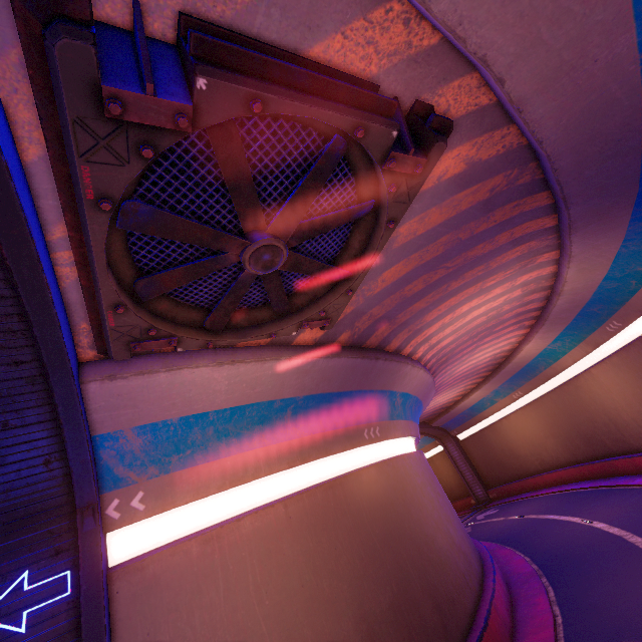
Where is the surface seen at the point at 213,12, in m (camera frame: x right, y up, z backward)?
(-1.27, 3.65, -3.79)

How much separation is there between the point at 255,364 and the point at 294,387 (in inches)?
81.6

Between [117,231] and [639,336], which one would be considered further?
[639,336]

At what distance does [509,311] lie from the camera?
62.2ft

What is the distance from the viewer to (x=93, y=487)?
732 cm

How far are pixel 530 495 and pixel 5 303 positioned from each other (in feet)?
144

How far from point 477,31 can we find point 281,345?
822cm

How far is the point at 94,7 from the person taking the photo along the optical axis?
3443 mm

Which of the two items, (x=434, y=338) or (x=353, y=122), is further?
(x=434, y=338)

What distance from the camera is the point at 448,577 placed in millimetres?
12867

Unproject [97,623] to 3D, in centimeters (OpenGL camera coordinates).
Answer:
(-444, -602, -639)

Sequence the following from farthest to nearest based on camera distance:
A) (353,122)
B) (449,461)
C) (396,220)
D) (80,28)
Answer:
1. (449,461)
2. (396,220)
3. (353,122)
4. (80,28)

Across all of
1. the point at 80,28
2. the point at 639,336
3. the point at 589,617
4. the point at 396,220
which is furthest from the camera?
the point at 639,336

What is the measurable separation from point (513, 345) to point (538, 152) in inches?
871

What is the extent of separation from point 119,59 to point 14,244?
288cm

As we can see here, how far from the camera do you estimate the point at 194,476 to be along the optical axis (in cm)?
897

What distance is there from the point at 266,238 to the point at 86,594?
8091mm

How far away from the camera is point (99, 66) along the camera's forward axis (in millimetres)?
3234

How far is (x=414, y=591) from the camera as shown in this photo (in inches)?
438

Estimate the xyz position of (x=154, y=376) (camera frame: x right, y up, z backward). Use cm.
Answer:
(-400, -134, -774)

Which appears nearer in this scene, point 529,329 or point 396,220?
point 396,220

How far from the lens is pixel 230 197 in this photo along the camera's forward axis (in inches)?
210

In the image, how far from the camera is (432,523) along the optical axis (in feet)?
48.0
